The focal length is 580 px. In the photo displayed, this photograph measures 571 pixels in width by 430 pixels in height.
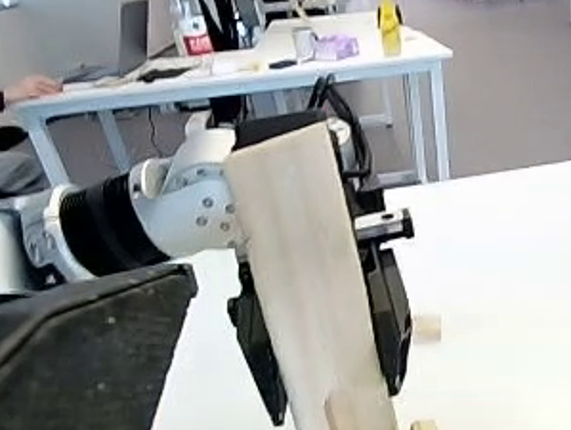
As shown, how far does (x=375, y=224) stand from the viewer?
294mm

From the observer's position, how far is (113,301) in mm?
84

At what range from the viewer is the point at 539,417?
0.378 metres

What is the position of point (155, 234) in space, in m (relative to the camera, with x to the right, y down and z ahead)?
(-0.074, 0.012, 0.372)

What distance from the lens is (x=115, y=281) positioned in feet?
0.284

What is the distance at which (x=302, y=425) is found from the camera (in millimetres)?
215

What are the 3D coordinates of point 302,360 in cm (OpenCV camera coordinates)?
(0.6, 5.2, 21.0)

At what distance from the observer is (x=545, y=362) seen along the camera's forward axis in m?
0.427

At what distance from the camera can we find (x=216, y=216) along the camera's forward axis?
36.2cm

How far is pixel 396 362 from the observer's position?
0.227 metres

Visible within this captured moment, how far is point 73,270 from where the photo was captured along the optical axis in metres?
0.379
